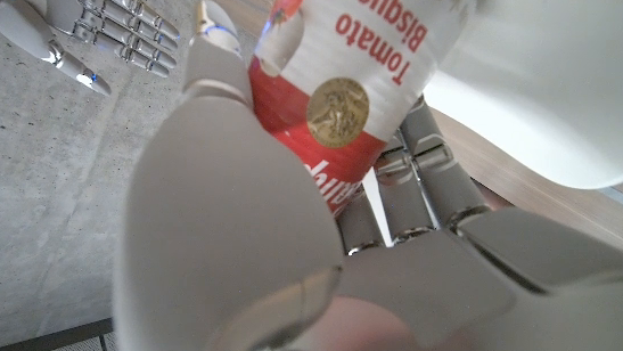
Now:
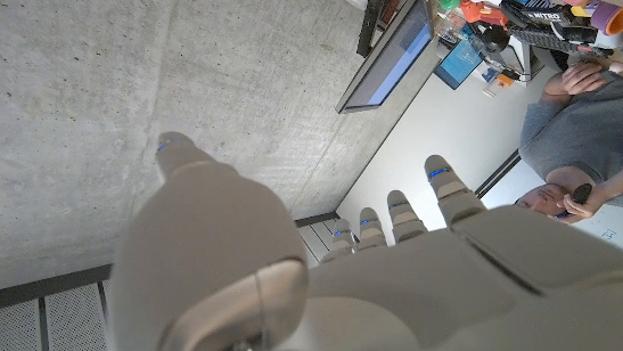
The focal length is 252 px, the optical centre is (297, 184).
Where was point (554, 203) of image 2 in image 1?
hidden
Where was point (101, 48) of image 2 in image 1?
[36, 119]
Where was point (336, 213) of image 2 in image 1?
hidden
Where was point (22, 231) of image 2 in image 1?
out of view
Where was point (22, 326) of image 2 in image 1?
out of view
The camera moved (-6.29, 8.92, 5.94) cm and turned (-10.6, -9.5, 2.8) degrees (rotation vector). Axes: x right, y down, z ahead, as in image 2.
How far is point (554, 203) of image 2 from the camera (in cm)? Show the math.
Same point in image 1: hidden, so can't triangulate
Depth ≈ 94.9 cm
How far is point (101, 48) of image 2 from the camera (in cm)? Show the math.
Same point in image 1: (36, 119)
Lens distortion: small, but non-square pixels can throw off triangulation
Depth ≈ 76.3 cm
